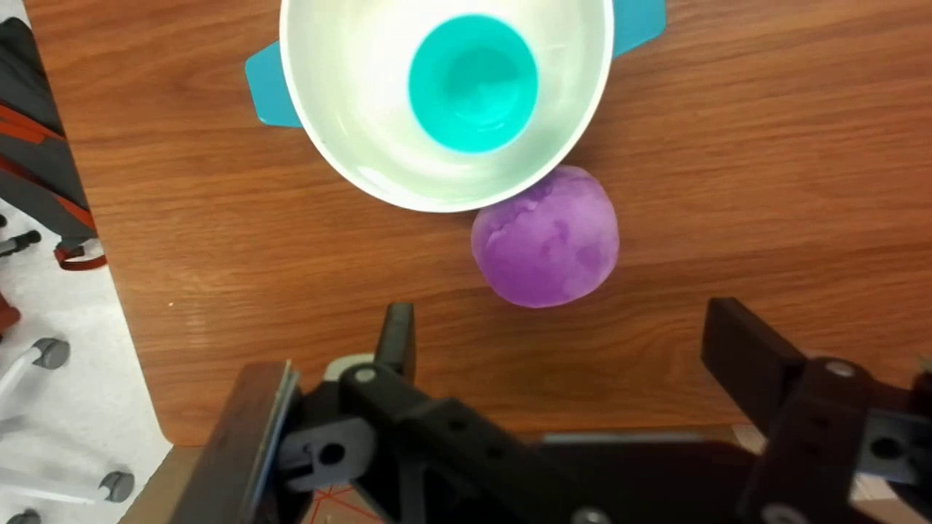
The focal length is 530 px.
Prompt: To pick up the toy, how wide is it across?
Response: 0.063 m

